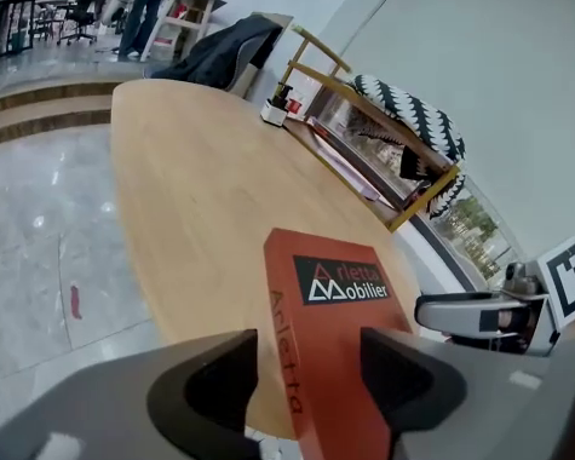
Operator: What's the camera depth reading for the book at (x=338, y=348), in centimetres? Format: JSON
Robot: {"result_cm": 13.1}
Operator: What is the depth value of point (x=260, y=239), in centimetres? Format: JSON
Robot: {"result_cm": 22.7}
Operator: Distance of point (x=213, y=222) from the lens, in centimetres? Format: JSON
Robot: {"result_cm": 21.3}
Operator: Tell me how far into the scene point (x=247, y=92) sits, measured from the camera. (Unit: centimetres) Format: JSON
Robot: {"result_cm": 120.4}
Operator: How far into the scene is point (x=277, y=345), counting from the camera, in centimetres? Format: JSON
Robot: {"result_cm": 14.4}
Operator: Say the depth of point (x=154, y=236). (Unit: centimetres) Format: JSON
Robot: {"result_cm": 16.7}
